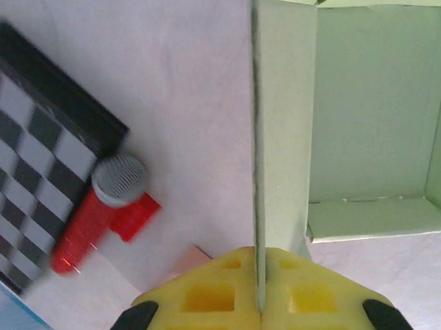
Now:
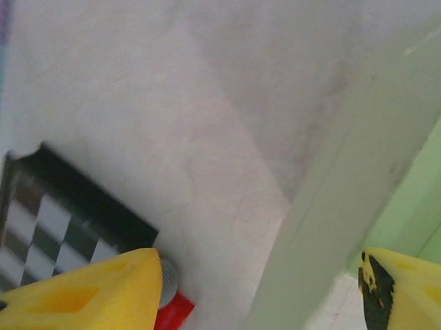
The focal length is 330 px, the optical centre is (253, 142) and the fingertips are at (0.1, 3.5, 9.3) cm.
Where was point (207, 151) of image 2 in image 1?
[188, 46]
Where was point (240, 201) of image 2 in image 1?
[218, 104]
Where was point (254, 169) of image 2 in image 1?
[237, 70]
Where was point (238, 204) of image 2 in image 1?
[216, 107]
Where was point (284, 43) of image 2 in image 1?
out of view
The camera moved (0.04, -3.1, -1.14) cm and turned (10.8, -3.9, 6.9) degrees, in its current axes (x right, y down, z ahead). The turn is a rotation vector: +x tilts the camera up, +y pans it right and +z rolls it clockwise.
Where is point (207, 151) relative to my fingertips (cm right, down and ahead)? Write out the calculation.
Same point in image 1: (188, 46)
Lens distortion: small
Without the rotation = (188, 46) rotated by (-10.8, 3.9, -6.9) degrees = (206, 118)
Disparity in y = 118 − 151 = -33 px
Pixels from centre = 118 − 142 = -24 px
Depth = (focal length × move down − pixels from centre × move ahead) / disparity = (330 × (-3.1) − (-24) × (-1.14)) / (-33) = (-1023 − 27.36) / (-33) = -1050.36 / (-33) = 31.8 cm
Right of the camera = (x − centre x) × depth / focal length = (207 − 253) × 31.8 / 330 = -4.4 cm
Down from the camera = (y − centre y) × depth / focal length = (151 − 142) × 31.8 / 330 = 0.9 cm
From the fingertips = (right, down, depth) − fingertips = (-4.4, 0.9, 31.8) − (0.1, 3.5, 9.3) = (-4.5, -2.6, 22.5) cm
Would the fingertips close on that exact spot? no
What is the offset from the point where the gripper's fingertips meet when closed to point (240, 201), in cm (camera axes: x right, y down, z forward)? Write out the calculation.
Same point in image 1: (218, 104)
Lens distortion: small
Without the rotation = (218, 104) rotated by (-10.8, 3.9, -6.9) degrees = (240, 169)
Disparity in y = 169 − 201 = -32 px
Pixels from centre = 169 − 142 = 27 px
Depth = (focal length × move down − pixels from centre × move ahead) / disparity = (330 × (-3.1) − 27 × (-1.14)) / (-32) = (-1023 − (-30.78)) / (-32) = -992.22 / (-32) = 31.0 cm
Right of the camera = (x − centre x) × depth / focal length = (240 − 253) × 31.0 / 330 = -1.2 cm
Down from the camera = (y − centre y) × depth / focal length = (201 − 142) × 31.0 / 330 = 5.5 cm
From the fingertips = (right, down, depth) − fingertips = (-1.2, 5.5, 31.0) − (0.1, 3.5, 9.3) = (-1.3, 2.0, 21.7) cm
Would the fingertips close on that exact spot? no
